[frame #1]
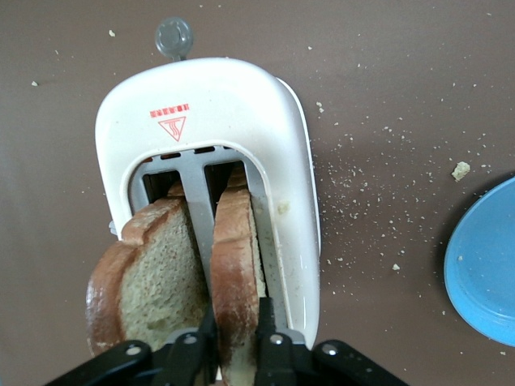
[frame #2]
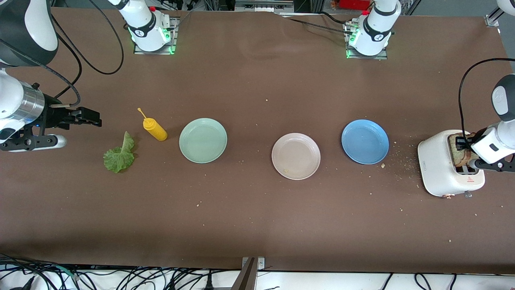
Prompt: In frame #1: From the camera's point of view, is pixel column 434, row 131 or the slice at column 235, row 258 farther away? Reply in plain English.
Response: The more distant is pixel column 434, row 131.

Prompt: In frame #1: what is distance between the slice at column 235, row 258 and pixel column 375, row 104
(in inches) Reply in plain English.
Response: Straight line: 9.8 in.

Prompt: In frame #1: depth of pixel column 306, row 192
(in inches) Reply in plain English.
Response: The camera is 7.8 in from pixel column 306, row 192.

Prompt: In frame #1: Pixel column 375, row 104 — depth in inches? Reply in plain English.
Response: I'd say 12.3 in.

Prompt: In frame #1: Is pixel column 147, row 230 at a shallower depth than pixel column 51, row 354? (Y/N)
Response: Y.

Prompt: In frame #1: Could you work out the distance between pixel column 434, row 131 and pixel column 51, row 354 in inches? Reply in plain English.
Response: 23.7 in or so.

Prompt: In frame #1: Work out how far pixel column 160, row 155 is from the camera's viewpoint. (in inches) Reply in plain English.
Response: Pixel column 160, row 155 sits about 7.6 in away.

